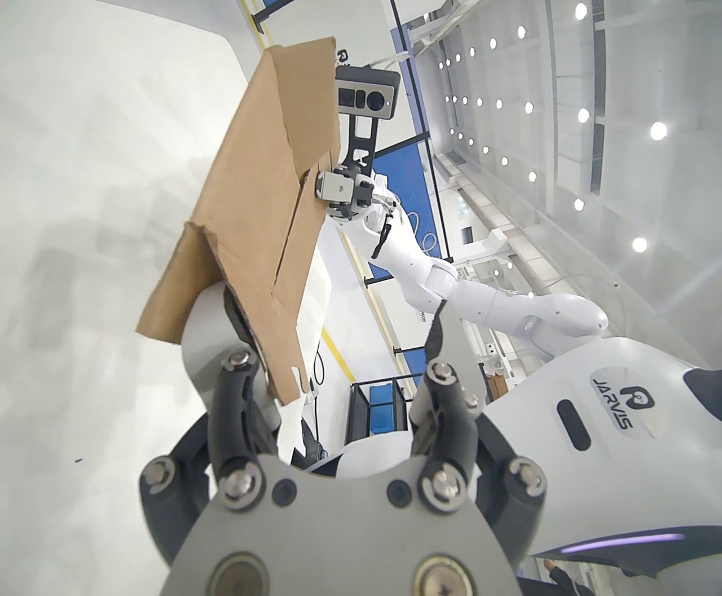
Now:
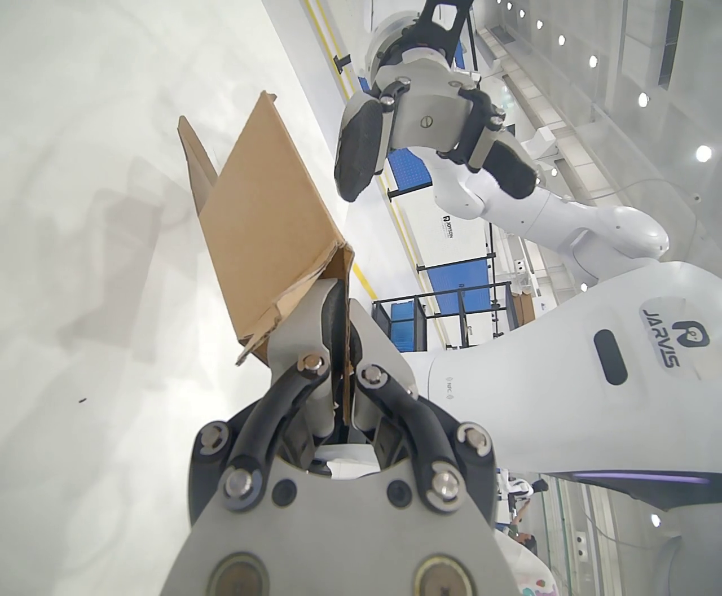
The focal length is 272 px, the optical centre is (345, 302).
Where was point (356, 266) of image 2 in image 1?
[333, 346]
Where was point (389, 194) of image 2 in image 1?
[365, 281]
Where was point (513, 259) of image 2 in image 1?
[483, 343]
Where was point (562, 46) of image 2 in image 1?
[506, 166]
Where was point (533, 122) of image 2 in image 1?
[486, 224]
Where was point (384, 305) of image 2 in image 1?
[363, 387]
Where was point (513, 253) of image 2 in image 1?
[483, 337]
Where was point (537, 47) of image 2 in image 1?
[485, 167]
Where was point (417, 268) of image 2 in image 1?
[394, 351]
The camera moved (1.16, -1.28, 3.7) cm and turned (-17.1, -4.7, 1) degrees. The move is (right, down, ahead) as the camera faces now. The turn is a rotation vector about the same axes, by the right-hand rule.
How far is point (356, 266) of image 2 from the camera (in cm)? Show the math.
In image 1: (333, 346)
Lens distortion: small
Without the rotation = (333, 346) rotated by (17.1, 4.7, -1) degrees = (356, 264)
Shift in y = 264 − 266 = -2 px, too small to triangulate
Depth by eye ≈ 223.5 cm
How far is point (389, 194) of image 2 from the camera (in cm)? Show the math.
In image 1: (365, 281)
Lens distortion: small
Without the rotation = (365, 281) rotated by (17.1, 4.7, -1) degrees = (389, 193)
Shift in y = 193 − 194 = -1 px, too small to triangulate
Depth by eye ≈ 353.9 cm
